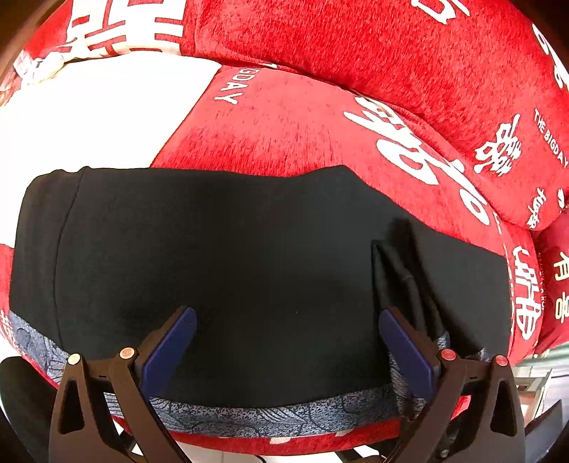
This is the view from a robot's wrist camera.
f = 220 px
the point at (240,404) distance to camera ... 11 centimeters
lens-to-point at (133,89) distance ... 18 centimeters
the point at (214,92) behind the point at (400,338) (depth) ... 15 centimeters
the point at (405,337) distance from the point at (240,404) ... 10 centimeters
